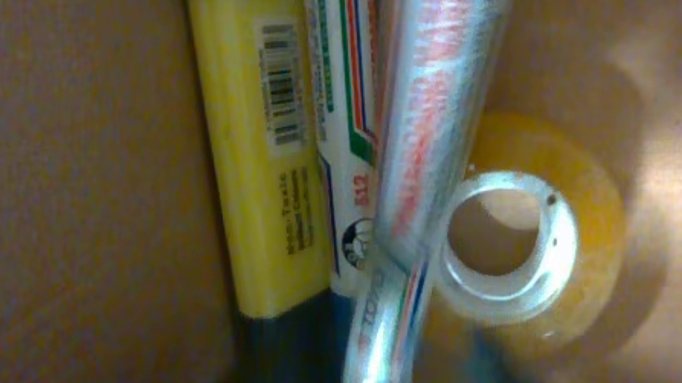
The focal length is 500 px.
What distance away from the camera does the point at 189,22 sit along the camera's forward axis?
109mm

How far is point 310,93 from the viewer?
0.382ft

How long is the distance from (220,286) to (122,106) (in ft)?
0.165

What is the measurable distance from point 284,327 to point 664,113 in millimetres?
104

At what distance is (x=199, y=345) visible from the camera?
0.117m

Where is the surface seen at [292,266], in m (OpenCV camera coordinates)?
(-0.011, 0.018, 0.122)

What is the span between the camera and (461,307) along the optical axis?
0.122 metres

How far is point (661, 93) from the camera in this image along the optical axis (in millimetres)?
108

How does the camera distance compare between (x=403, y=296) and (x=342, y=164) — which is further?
(x=342, y=164)

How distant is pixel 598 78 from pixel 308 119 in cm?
6.9

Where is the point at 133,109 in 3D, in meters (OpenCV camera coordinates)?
(-0.038, -0.015, 0.095)

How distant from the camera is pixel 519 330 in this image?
4.68 inches

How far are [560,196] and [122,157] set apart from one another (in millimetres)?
90

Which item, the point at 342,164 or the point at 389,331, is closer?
the point at 389,331

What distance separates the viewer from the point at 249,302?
12.3 cm

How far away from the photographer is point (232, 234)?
11.8 cm

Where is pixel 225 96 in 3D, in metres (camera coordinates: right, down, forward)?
(-0.024, -0.020, 0.107)

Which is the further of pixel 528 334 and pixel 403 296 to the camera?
pixel 528 334

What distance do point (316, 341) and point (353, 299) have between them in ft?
0.050

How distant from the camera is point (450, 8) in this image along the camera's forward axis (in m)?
0.070

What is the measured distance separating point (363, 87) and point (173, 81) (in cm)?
4.0
